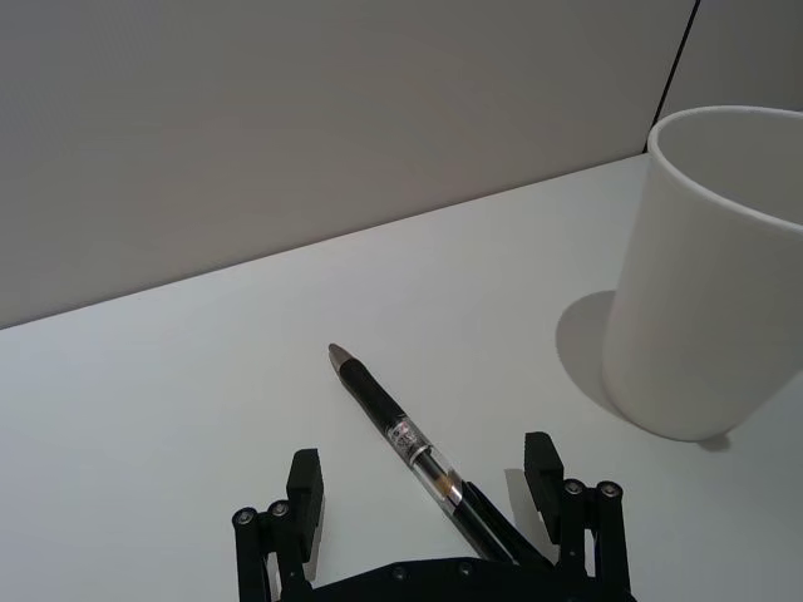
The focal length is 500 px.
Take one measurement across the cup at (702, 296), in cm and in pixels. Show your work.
Actual span ≈ 12.9 cm
Opposite edges: (702, 108), (702, 439)
Span in pixels = 439 − 108 = 331 px
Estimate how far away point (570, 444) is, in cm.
20.3
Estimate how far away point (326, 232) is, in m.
0.298
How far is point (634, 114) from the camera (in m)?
0.367
